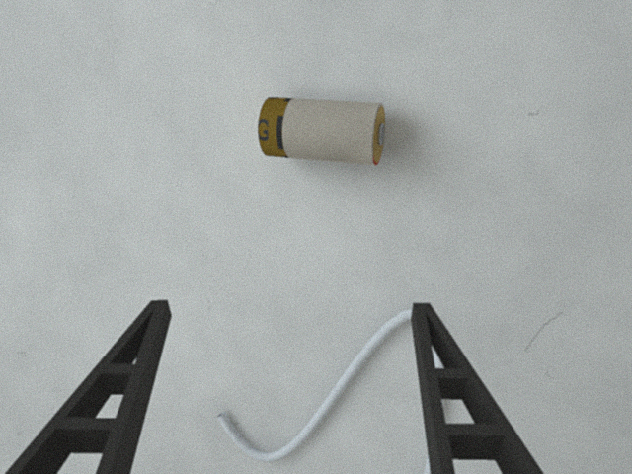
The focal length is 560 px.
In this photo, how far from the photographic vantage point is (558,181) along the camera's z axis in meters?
0.228

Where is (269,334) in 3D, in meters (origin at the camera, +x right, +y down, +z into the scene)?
(-0.024, 0.050, 0.288)

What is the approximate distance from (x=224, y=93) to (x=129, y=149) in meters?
0.062

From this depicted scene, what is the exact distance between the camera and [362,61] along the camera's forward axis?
0.240 metres

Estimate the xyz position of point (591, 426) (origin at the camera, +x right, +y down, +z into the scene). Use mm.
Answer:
(123, 85, 248)

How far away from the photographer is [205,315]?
297 mm

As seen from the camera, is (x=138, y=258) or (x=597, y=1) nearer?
(x=597, y=1)

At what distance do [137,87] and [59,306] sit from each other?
140 millimetres

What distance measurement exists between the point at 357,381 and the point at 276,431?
0.058 m

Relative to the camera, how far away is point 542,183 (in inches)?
9.06

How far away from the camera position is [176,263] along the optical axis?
295mm

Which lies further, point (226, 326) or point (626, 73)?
point (226, 326)

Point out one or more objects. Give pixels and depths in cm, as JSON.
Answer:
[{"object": "battery", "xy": [322, 129], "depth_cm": 22.6}]

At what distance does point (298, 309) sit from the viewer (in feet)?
0.915

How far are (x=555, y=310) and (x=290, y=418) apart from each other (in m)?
0.145

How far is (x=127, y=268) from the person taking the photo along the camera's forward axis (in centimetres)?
30.5

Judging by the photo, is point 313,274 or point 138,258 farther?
point 138,258

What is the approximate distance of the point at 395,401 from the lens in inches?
10.82
